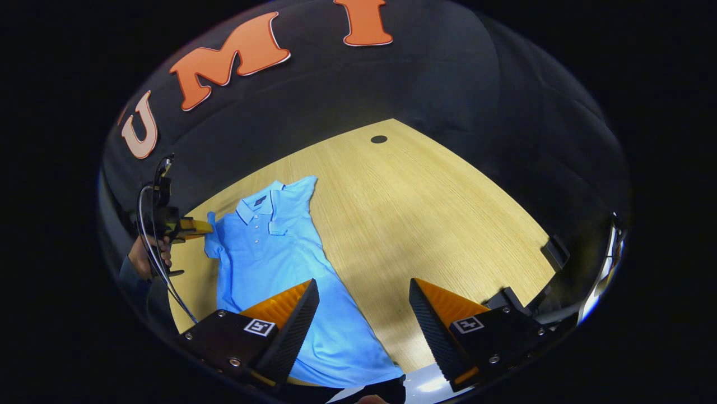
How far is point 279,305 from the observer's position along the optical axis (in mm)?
94

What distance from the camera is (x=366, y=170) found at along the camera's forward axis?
44.0cm

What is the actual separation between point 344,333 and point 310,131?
0.614m

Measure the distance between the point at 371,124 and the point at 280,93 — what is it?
367mm

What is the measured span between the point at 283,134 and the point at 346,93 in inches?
9.87

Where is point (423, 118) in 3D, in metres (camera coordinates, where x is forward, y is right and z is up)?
(0.616, 0.259, 0.408)

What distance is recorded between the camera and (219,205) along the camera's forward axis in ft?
1.588

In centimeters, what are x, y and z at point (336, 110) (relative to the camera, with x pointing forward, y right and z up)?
(50.2, -7.5, 35.2)

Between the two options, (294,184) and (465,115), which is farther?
(465,115)

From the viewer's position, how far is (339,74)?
385 mm

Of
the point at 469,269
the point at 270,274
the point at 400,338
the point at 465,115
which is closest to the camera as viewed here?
the point at 400,338

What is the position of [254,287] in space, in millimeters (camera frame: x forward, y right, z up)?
(266, -201, -174)

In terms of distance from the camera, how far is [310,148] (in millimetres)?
588

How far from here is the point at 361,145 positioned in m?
0.532

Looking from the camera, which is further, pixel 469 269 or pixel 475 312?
pixel 469 269

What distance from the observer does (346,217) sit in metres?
0.350

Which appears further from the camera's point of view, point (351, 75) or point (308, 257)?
point (351, 75)

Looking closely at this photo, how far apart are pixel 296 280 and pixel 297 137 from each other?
49.8cm

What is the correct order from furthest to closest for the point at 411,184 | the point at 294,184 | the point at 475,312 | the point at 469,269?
the point at 294,184, the point at 411,184, the point at 469,269, the point at 475,312

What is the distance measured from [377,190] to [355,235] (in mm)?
126

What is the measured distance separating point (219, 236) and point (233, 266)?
0.140 meters

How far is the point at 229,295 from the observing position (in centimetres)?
25.5

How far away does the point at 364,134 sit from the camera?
0.580 metres
